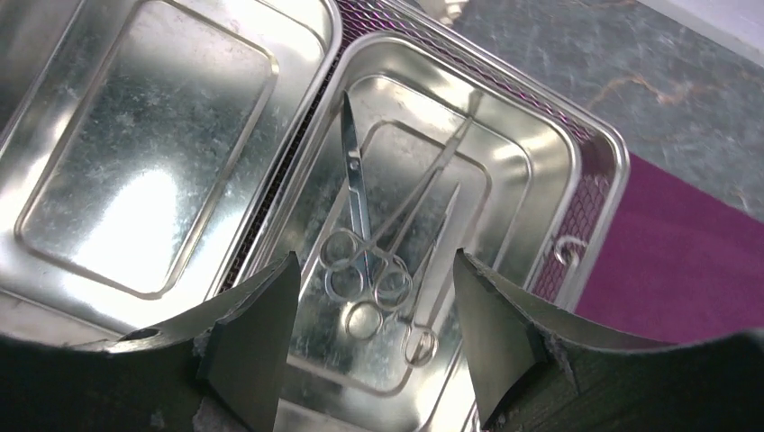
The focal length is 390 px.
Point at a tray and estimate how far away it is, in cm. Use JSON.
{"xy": [502, 189], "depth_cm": 27.7}
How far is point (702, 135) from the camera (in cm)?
31.4
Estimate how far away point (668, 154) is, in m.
0.309
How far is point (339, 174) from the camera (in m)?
0.259
